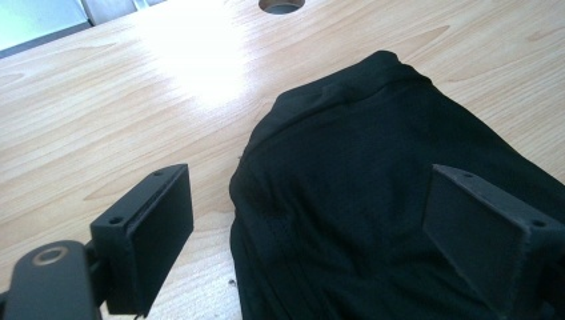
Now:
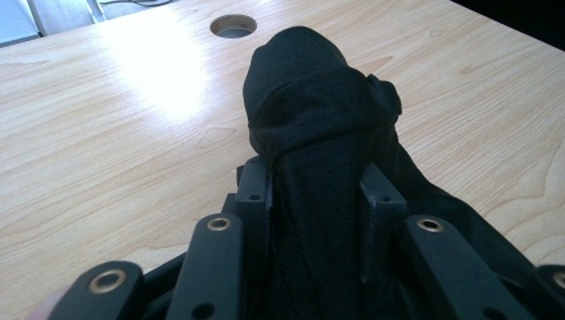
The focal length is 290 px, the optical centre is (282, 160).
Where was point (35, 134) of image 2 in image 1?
[111, 110]
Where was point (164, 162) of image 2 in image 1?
[226, 134]
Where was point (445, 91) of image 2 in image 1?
[509, 60]
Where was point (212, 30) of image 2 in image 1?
[260, 6]
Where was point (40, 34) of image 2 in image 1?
[89, 21]
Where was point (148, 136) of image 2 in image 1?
[209, 111]
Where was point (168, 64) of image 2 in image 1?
[222, 42]
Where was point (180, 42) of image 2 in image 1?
[231, 20]
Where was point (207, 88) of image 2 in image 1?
[260, 64]
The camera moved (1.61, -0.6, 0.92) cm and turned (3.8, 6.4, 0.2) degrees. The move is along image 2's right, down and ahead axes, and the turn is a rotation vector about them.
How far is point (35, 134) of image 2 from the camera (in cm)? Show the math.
Same point in image 1: (111, 110)
Lens distortion: small
Without the rotation = (111, 110) rotated by (-3.8, -6.4, -0.2) degrees = (66, 127)
Parallax in x = 66 - 35 = 31 px
Pixels from centre = 66 - 282 = -216 px
Depth = (focal length * move right - pixels from centre * move ahead) / parallax = (290 * 1.61 - (-216) * 0.92) / 31 = (466.9 - (-198.72)) / 31 = 665.62 / 31 = 21.5 cm
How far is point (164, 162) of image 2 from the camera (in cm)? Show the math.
Same point in image 1: (226, 134)
Lens distortion: small
Without the rotation = (226, 134) rotated by (-3.8, -6.4, -0.2) degrees = (192, 153)
Parallax in x = 192 - 164 = 28 px
Pixels from centre = 192 - 282 = -90 px
Depth = (focal length * move right - pixels from centre * move ahead) / parallax = (290 * 1.61 - (-90) * 0.92) / 28 = (466.9 - (-82.8)) / 28 = 549.7 / 28 = 19.6 cm
